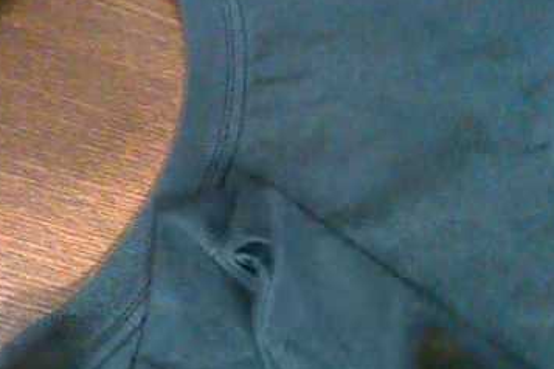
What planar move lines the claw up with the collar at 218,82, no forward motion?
13 mm to the left; 9 mm up
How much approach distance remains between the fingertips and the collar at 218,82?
About 132 mm
